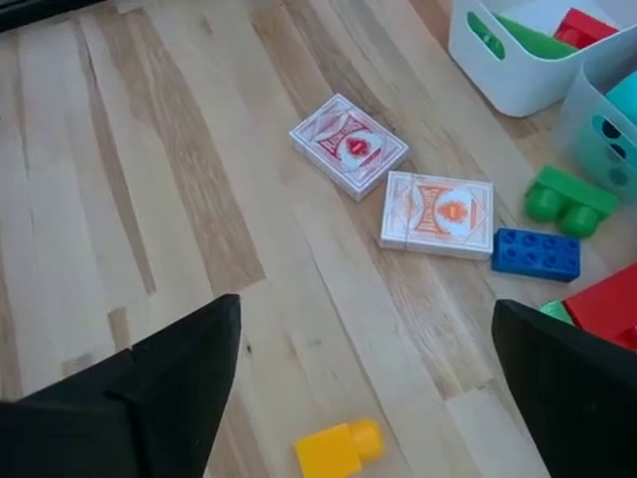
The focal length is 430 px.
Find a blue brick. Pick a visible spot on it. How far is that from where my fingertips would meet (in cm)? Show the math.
Where the fingertips would meet: pixel (370, 314), depth: about 10.9 cm
Blue brick: pixel (535, 254), depth: about 34.6 cm
Ahead = object depth - fingertip depth = 34.6 - 10.9 = 23.7 cm
Right of the fingertips: about 15.6 cm
Down from the fingertips: about -0.8 cm
Straight-line distance = sqrt(ahead^2 + right^2 + down^2) = sqrt(23.7^2 + 15.6^2 + (-0.8)^2) = 28.4 cm
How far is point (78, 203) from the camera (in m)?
0.400
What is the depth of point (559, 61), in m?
0.346
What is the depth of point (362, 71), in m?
0.453
